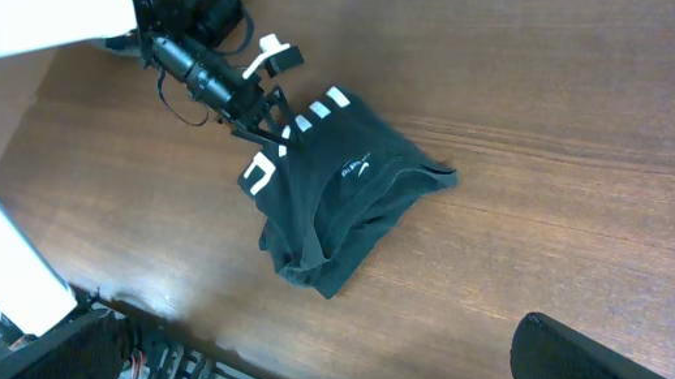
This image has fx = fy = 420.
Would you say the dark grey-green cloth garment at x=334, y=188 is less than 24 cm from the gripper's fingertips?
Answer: no
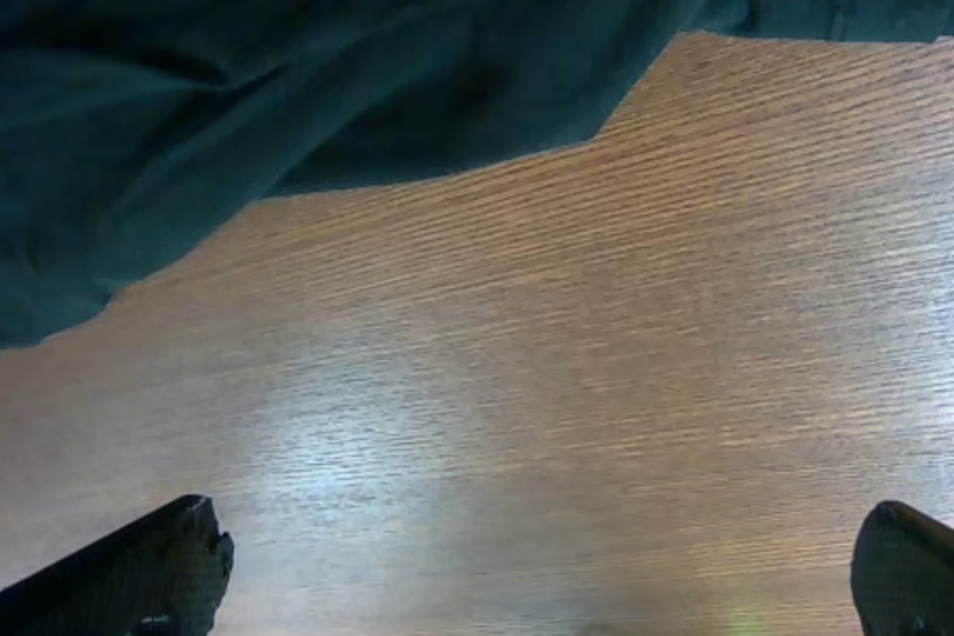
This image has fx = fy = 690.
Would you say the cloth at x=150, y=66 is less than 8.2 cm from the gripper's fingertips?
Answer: no
